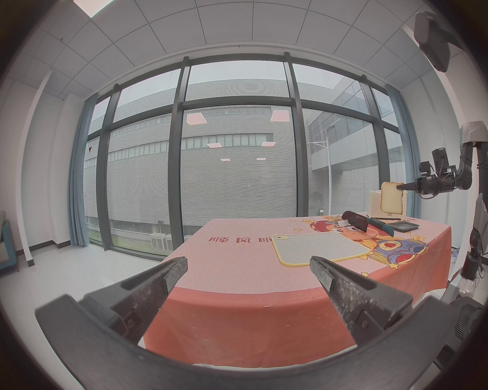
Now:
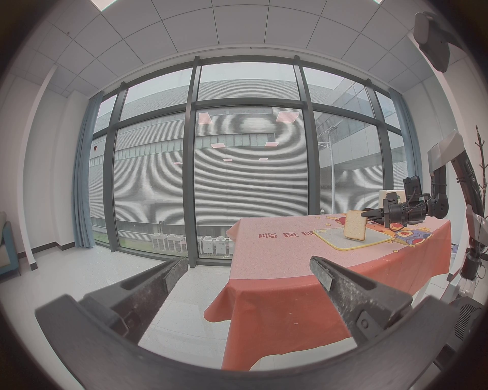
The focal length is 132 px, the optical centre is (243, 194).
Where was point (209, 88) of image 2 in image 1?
[199, 89]
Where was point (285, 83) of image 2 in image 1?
[275, 82]
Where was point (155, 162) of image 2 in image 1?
[146, 163]
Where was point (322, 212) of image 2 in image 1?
[313, 214]
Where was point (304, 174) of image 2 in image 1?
[294, 174]
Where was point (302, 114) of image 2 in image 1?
[291, 112]
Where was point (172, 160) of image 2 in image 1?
[162, 161]
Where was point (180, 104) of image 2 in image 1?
[169, 105]
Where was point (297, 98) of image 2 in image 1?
[287, 95]
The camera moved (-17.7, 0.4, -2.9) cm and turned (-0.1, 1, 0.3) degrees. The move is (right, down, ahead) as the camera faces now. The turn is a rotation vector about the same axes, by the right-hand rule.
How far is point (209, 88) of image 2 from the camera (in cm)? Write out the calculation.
In image 1: (199, 89)
Lens distortion: too large to triangulate
Estimated depth ~ 149.1 cm
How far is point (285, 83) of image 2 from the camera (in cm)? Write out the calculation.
In image 1: (275, 82)
Lens distortion: too large to triangulate
Estimated depth ~ 146.1 cm
